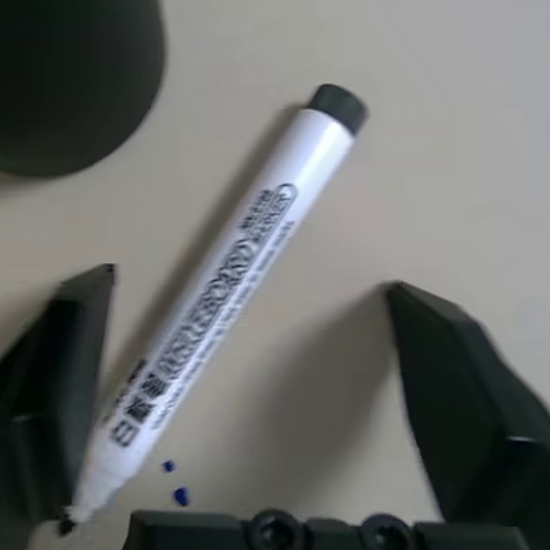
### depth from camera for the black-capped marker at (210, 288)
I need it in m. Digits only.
0.124

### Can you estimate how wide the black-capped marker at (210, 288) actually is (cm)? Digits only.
1.4

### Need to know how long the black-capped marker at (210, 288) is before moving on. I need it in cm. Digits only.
12.1

